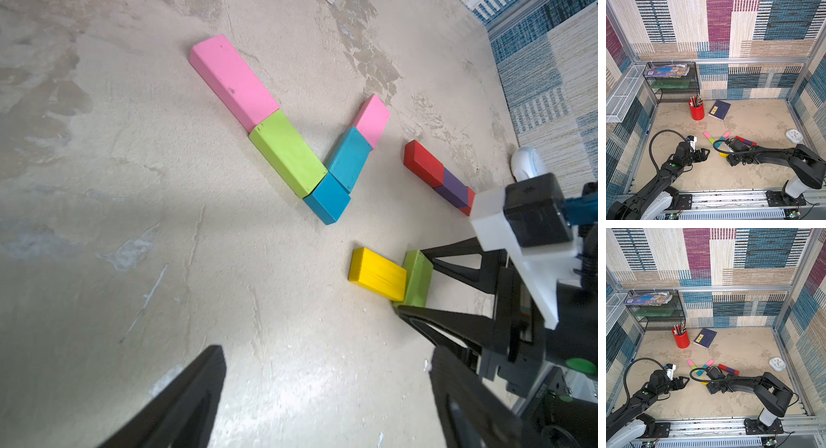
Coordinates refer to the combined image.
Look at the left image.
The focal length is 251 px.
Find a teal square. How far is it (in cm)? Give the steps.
Position in the image: (327, 199)
Edge pixels: (315, 213), (342, 187)
Apparent size = sqrt((342 - 315)^2 + (213 - 187)^2) = 37 px
Actual size ≈ 3.1 cm
Distance = focal length * actual size / apparent size = 251 * 3.1 / 37 = 21.0 cm
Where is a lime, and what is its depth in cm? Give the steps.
Position in the image: (288, 152)
Edge pixels: (273, 167), (305, 142)
Apparent size = sqrt((305 - 273)^2 + (167 - 142)^2) = 41 px
Actual size ≈ 3.1 cm
Distance = focal length * actual size / apparent size = 251 * 3.1 / 41 = 19.0 cm
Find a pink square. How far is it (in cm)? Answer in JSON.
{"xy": [372, 120], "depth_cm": 26.1}
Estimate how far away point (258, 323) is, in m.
0.164
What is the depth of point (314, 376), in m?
0.179
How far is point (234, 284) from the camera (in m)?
0.160
